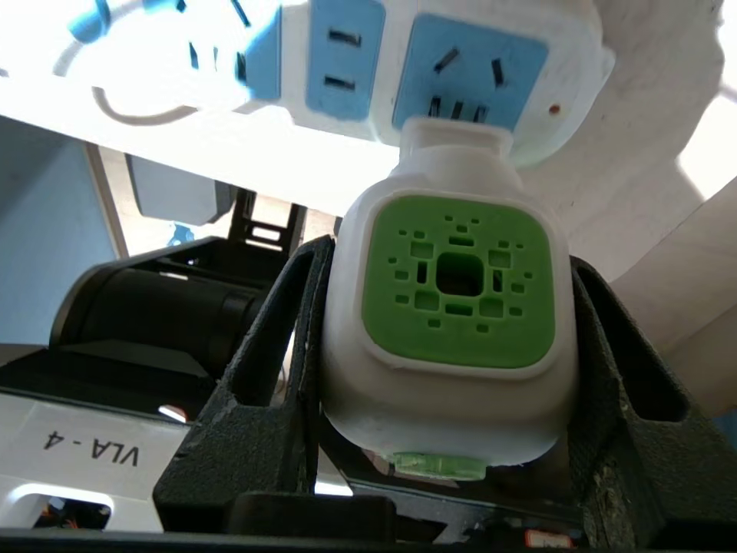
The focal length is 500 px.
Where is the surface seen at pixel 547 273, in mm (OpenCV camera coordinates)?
(39, -1, 106)

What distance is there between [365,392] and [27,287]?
3.899 ft

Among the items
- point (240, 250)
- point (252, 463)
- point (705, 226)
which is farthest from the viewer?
point (705, 226)

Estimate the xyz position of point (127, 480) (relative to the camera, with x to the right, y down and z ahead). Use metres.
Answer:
(-0.162, 0.137, 0.342)

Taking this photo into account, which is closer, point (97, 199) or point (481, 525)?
point (481, 525)

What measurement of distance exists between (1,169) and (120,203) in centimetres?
40.8

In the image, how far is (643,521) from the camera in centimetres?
7.7

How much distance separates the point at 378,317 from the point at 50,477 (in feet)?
1.118

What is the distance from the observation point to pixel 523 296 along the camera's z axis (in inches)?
4.06

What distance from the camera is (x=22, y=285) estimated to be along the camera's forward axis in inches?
41.20

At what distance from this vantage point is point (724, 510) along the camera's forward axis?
0.072 metres

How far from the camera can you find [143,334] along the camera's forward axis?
0.444m

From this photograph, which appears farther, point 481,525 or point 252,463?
point 481,525

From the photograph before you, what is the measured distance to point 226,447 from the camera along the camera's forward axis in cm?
8.1

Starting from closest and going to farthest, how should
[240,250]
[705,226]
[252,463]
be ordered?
[252,463] < [240,250] < [705,226]

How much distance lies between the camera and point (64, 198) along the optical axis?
1.148m

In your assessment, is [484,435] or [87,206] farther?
[87,206]

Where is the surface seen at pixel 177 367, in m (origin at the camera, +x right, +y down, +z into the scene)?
(-0.153, 0.073, 0.409)

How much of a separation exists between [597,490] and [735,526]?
26 millimetres

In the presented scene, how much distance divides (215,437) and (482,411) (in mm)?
49

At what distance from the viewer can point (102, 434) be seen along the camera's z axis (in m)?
0.360

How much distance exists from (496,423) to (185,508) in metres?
0.056

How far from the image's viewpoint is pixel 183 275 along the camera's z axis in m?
0.544
